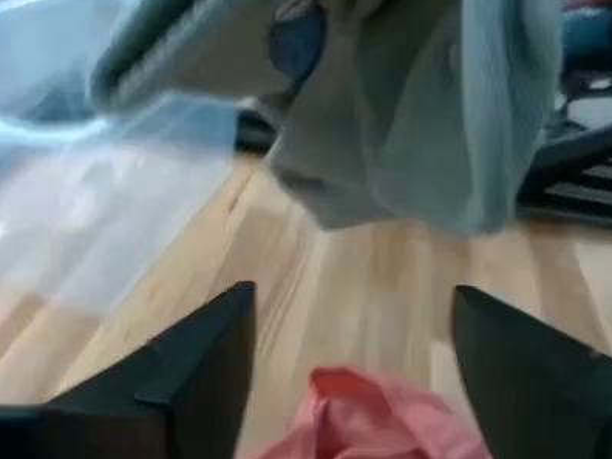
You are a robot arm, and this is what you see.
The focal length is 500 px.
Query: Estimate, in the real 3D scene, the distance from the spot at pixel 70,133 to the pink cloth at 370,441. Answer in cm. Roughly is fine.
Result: 22 cm
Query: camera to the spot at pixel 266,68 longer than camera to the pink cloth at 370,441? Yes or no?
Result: no
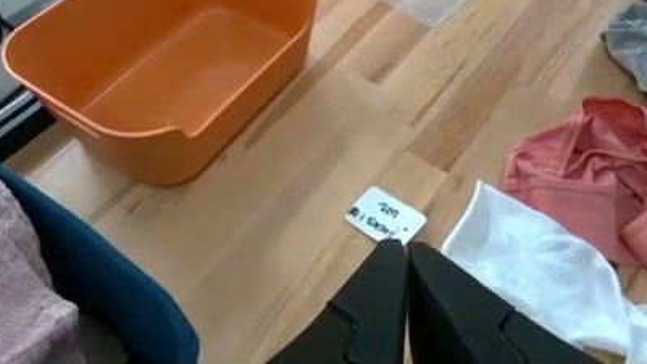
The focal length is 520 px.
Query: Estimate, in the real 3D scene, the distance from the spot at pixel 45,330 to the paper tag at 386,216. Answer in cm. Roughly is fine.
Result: 23 cm
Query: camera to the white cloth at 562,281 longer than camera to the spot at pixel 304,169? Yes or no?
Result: no
